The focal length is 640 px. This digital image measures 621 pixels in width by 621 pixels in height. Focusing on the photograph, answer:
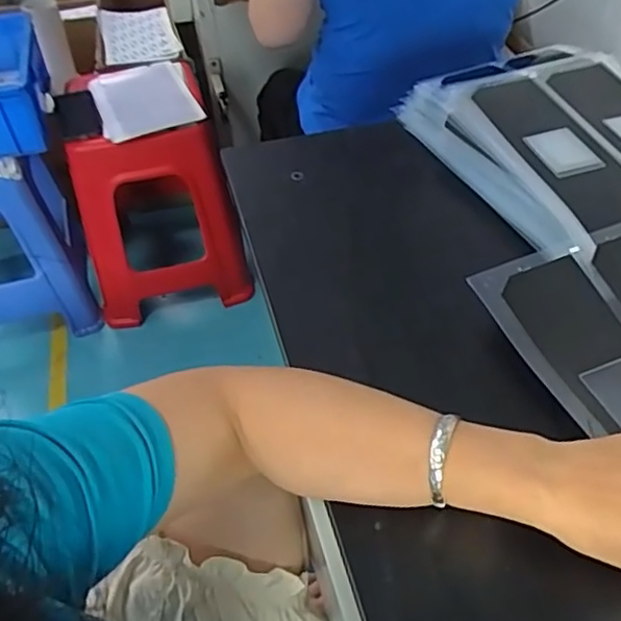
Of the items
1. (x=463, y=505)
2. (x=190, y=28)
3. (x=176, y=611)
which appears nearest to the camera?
(x=463, y=505)

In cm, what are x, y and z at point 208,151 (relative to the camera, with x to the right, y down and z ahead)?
(-19.8, -31.0, 125.3)

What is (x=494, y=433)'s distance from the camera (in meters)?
0.42

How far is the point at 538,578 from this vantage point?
0.43m

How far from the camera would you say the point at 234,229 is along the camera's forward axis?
1.42 meters

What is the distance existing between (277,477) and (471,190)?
36.6 cm

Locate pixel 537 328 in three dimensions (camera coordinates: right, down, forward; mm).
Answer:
(177, 14, 501)

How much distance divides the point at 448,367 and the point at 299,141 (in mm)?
297

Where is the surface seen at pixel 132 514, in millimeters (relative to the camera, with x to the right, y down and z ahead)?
(-103, 118, 373)

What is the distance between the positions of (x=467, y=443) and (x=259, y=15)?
2.655ft

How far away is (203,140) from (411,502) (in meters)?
0.98

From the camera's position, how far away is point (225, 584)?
1.648ft

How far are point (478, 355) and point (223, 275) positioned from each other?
1.02 m

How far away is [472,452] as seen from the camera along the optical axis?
1.329ft

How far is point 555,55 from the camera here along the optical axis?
2.426 feet

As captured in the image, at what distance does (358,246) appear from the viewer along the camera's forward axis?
61.6 centimetres

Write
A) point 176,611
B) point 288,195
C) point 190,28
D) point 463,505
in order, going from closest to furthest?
point 463,505, point 176,611, point 288,195, point 190,28

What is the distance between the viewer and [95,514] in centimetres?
35.7

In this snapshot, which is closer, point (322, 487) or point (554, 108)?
point (322, 487)

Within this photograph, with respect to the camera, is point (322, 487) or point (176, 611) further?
point (176, 611)

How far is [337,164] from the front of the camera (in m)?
0.68

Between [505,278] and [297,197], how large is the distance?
232 millimetres

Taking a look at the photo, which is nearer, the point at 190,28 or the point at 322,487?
the point at 322,487
